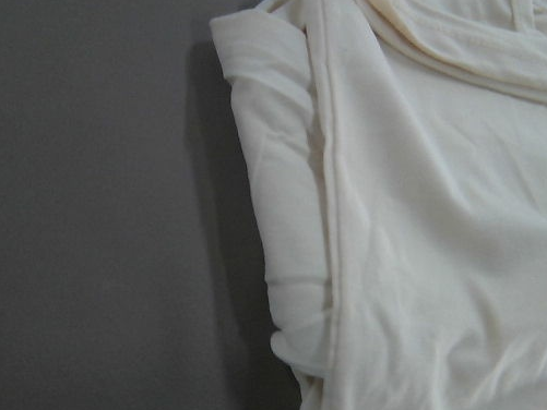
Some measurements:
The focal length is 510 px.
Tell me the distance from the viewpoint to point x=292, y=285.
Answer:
6.5 in
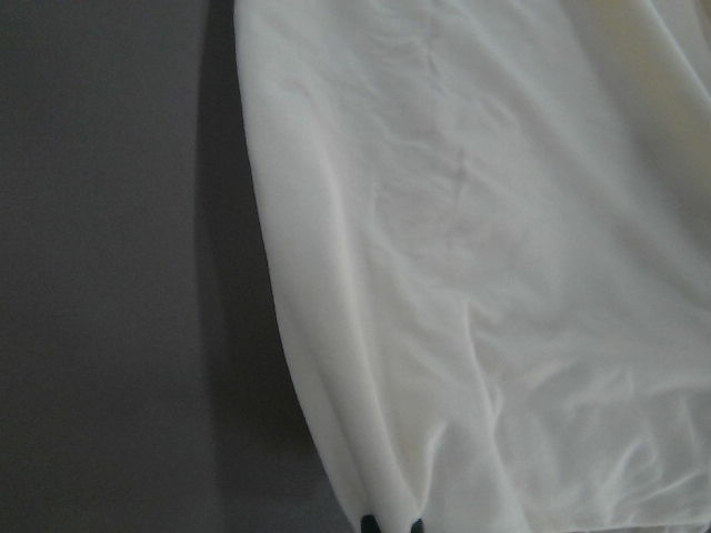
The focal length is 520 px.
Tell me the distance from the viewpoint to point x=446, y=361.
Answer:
7.6 in
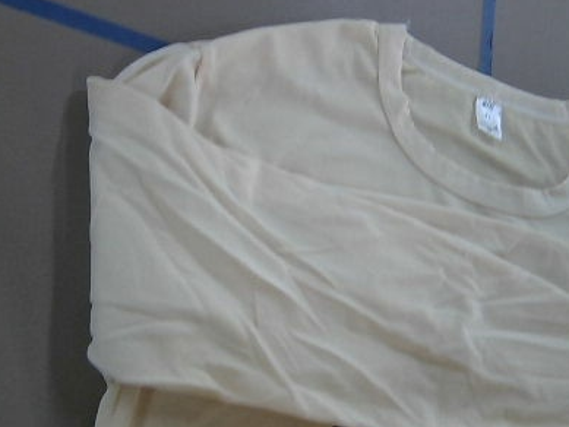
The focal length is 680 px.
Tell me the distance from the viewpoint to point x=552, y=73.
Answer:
18.3 in
